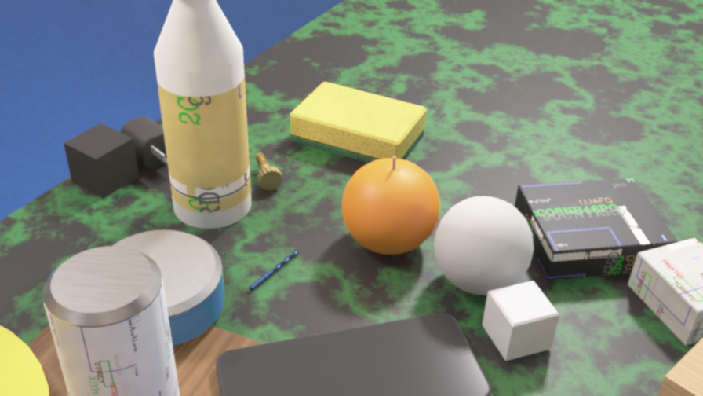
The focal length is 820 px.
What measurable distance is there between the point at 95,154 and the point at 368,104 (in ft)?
0.77

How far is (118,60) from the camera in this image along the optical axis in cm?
231.9

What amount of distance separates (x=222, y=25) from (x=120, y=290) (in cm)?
23.6

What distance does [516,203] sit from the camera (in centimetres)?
63.5

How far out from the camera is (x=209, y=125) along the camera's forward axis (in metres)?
0.56

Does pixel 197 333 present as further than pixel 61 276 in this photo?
Yes

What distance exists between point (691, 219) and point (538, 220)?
0.14m

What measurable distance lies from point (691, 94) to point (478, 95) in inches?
8.33

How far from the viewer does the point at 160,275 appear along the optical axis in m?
0.38

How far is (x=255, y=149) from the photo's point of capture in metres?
0.71

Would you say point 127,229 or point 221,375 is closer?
point 221,375

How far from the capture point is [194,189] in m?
0.60

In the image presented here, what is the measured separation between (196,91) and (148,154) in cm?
13.8

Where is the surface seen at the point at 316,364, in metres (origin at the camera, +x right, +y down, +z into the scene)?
(-0.021, 0.102, 0.502)

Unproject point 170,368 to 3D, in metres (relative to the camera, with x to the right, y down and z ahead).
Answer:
(-0.089, 0.084, 0.406)

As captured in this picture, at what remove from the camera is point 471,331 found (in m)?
0.54

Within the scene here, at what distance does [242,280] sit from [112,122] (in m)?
1.59

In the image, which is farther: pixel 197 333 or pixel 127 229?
pixel 127 229

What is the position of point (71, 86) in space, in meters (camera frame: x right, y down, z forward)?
(-0.748, -0.297, 2.193)

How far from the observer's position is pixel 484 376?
1.635 ft

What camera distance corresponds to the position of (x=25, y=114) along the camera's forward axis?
207.5cm

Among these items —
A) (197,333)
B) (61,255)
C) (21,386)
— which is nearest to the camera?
(21,386)

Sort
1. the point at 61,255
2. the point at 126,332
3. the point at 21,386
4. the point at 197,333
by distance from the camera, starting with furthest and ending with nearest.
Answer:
the point at 61,255 → the point at 197,333 → the point at 21,386 → the point at 126,332
